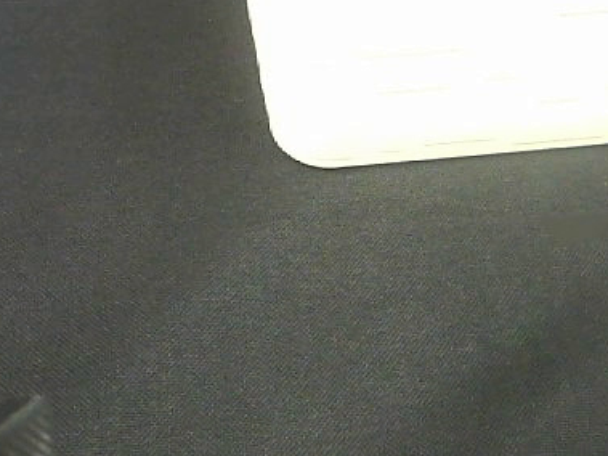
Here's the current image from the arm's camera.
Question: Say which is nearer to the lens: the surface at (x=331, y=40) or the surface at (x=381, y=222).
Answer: surface at (x=331, y=40)

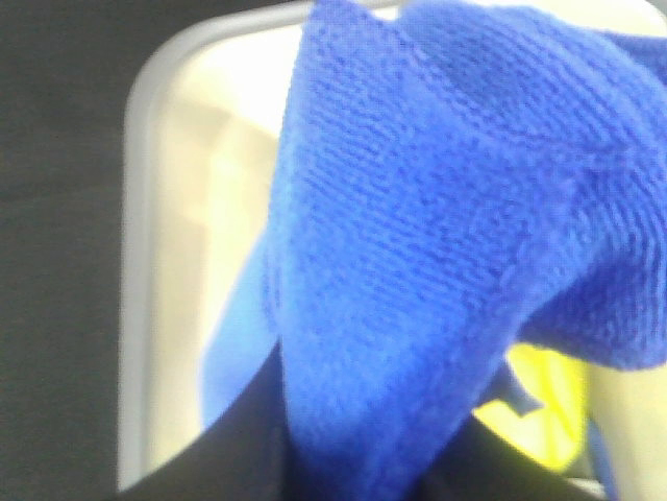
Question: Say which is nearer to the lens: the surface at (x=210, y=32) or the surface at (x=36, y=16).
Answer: surface at (x=210, y=32)

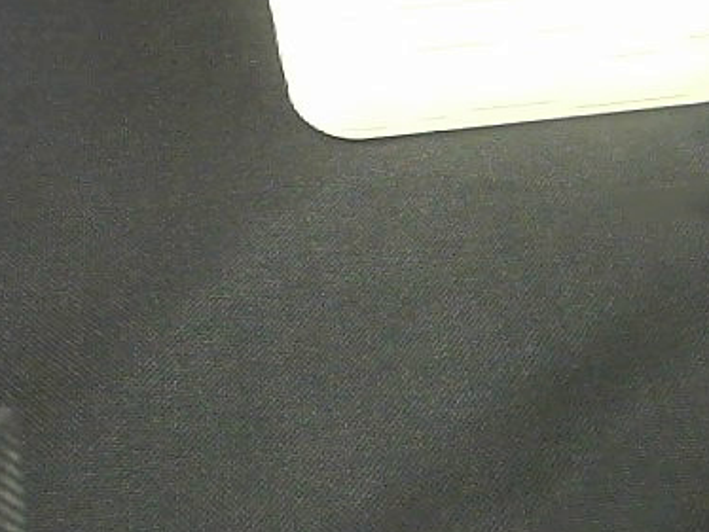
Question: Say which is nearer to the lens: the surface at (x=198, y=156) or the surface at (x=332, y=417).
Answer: surface at (x=332, y=417)

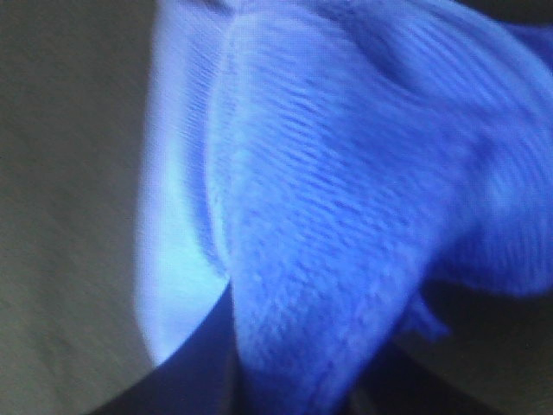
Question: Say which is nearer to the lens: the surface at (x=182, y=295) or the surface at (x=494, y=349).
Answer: surface at (x=494, y=349)

